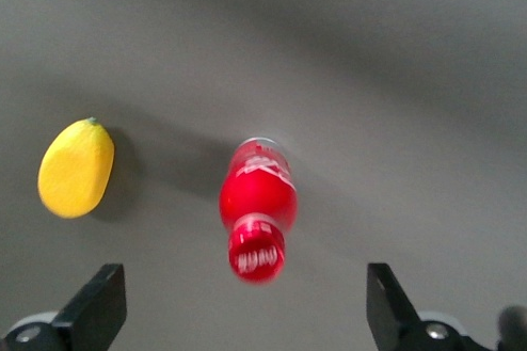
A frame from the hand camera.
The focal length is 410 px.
Do we move right or left to line up with the yellow lemon at <78, 170>? Use a full sentence.
With the gripper as reference, the yellow lemon at <78, 170> sits to the left.
What's the left/right, up/down, in/out move that gets the jaws onto the bottle at <257, 200>, in meters? Use a full sentence.
For the tool tip to get to the bottle at <257, 200>, move it 0.004 m to the right, 0.003 m up and 0.080 m forward.
What's the image-vertical offset of the yellow lemon at <78, 170> from the gripper's line in the wrist camera, in meters? Use a full sentence.
In the gripper's own frame, the yellow lemon at <78, 170>'s up/down displacement from the approach line is 0.001 m up.
How far forward is the yellow lemon at <78, 170>, measured from the fingertips along where the gripper points, in meters? Use a full sentence.
The fingertips would draw even with the yellow lemon at <78, 170> after a forward move of 0.164 m.
